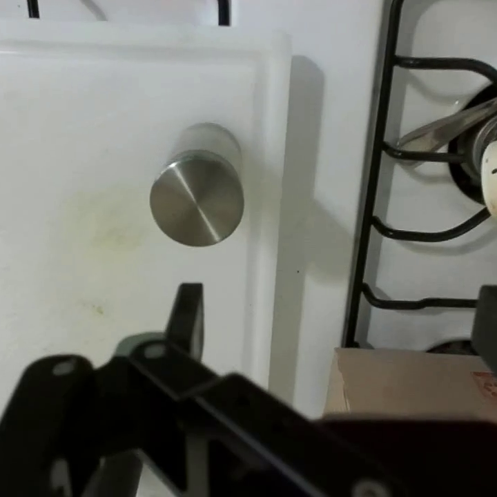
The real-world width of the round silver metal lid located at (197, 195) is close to 5 cm.
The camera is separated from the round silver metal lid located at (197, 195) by 24 cm.
